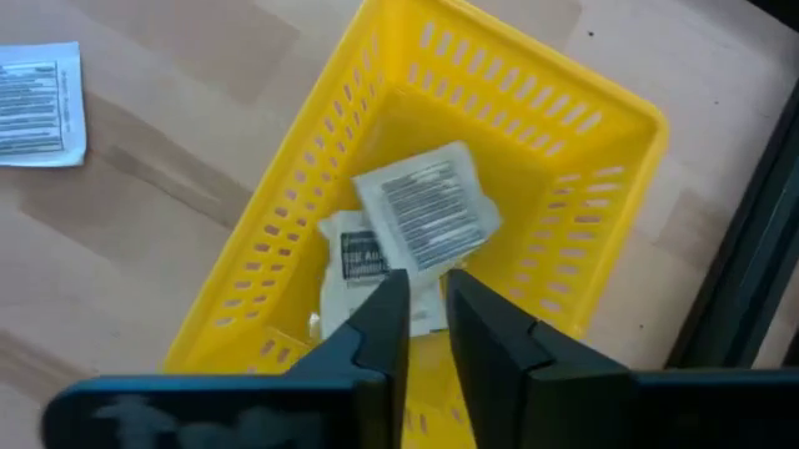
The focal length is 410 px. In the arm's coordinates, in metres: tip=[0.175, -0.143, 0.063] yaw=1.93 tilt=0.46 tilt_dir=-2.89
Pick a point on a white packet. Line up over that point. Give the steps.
White packet: at (433, 216)
Where the gripper would land: (416, 281)
Gap right in the picture ≈ 0.008 m
Gap up in the picture ≈ 0.027 m
Picture right, in the arm's axes = (cos(yaw), sin(yaw)) = (cos(1.93), sin(1.93)) = (-0.352, 0.936)
Picture up, in the arm's axes = (-sin(yaw), cos(yaw)) = (-0.936, -0.352)
Move = gap right × picture right + gap up × picture up = 0.008 × (-0.352, 0.936) + 0.027 × (-0.936, -0.352) = (-0.028, -0.002) m
New position = tip + move = (0.175, -0.143) + (-0.028, -0.002) = (0.147, -0.145) m
Length of the move = √((-0.028)² + (-0.002)²) = 0.028 m
Lined up before moving (within 0.02 m)? 0.028 ≥ 0.02, so no
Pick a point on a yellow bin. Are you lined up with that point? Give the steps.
Yellow bin: at (437, 79)
Where the gripper would land: (416, 281)
Gap right in the picture ≈ 0.009 m
Gap up in the picture ≈ 0.084 m
Picture right, in the arm's axes = (cos(yaw), sin(yaw)) = (cos(1.93), sin(1.93)) = (-0.352, 0.936)
Picture up, in the arm's axes = (-sin(yaw), cos(yaw)) = (-0.936, -0.352)
Move = gap right × picture right + gap up × picture up = 0.009 × (-0.352, 0.936) + 0.084 × (-0.936, -0.352) = (-0.082, -0.021) m
New position = tip + move = (0.175, -0.143) + (-0.082, -0.021) = (0.093, -0.164) m
Length of the move = √((-0.082)² + (-0.021)²) = 0.085 m
Lined up (within 0.02 m)? 0.085 ≥ 0.02, so no
